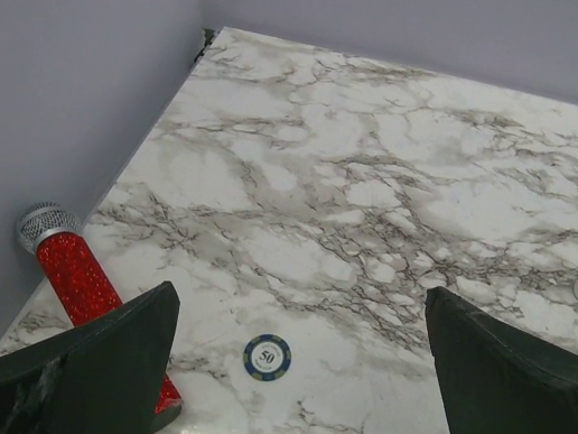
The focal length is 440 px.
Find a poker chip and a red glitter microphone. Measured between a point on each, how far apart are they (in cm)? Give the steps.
Poker chip: at (267, 354), depth: about 36.9 cm
Red glitter microphone: at (48, 231), depth: about 37.2 cm
Gap in the image plane: about 21.4 cm
Depth gap = 37.2 - 36.9 = 0.3 cm
Total distance = sqrt(gap in the image plane^2 + depth gap^2) = sqrt(21.4^2 + 0.3^2) = 21.4 cm
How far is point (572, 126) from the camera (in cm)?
57.5
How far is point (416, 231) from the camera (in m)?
0.455
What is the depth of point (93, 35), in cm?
42.8
